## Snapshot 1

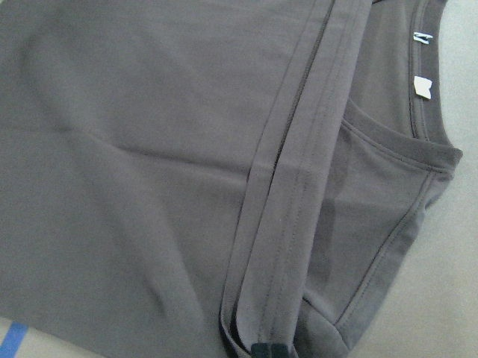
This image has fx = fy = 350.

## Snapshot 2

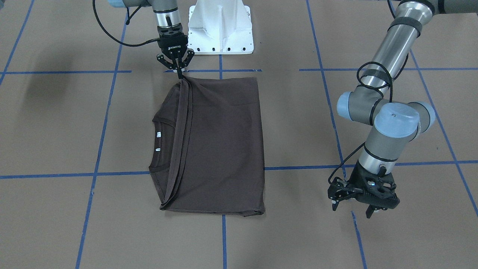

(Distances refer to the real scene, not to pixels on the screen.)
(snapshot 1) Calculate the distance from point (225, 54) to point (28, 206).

18.2 centimetres

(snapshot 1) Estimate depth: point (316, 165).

22.7 centimetres

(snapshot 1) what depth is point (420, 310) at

19.7 centimetres

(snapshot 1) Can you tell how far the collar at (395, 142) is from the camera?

24.2 centimetres

